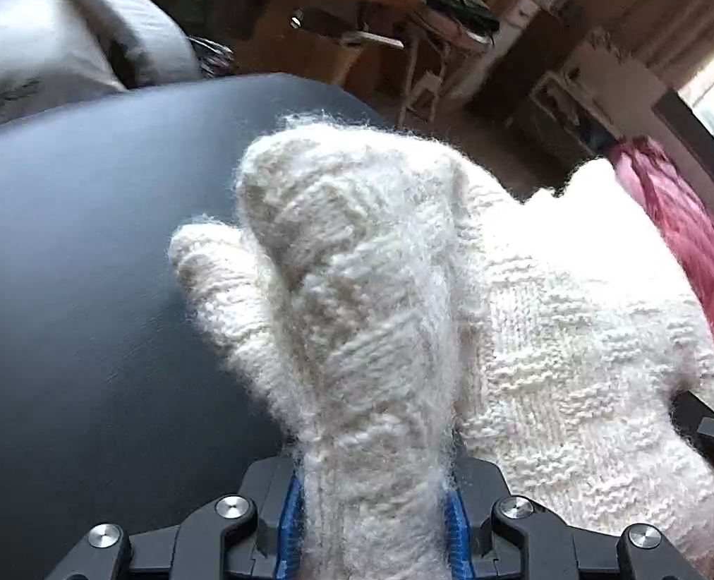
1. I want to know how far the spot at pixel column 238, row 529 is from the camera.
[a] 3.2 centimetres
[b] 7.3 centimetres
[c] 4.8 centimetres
[b]
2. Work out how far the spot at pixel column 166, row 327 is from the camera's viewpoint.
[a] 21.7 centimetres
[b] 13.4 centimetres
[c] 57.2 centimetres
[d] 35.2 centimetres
[a]
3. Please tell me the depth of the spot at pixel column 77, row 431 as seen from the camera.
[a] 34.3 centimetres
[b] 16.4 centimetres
[b]
